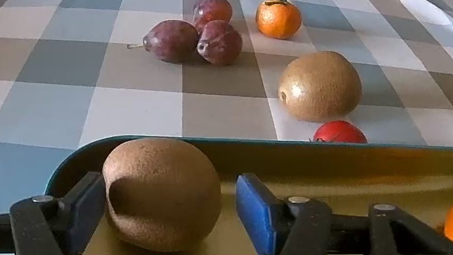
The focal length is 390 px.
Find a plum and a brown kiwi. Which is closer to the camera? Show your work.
Plum: at (221, 44), depth ≈ 29.8 cm
Brown kiwi: at (163, 186), depth ≈ 16.4 cm
Depths: 16.4 < 29.8
Closer to the camera: brown kiwi
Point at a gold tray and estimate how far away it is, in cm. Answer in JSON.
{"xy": [349, 177], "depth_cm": 21.3}
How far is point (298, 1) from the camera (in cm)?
44.3
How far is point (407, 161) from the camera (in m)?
0.209
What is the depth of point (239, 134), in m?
0.257
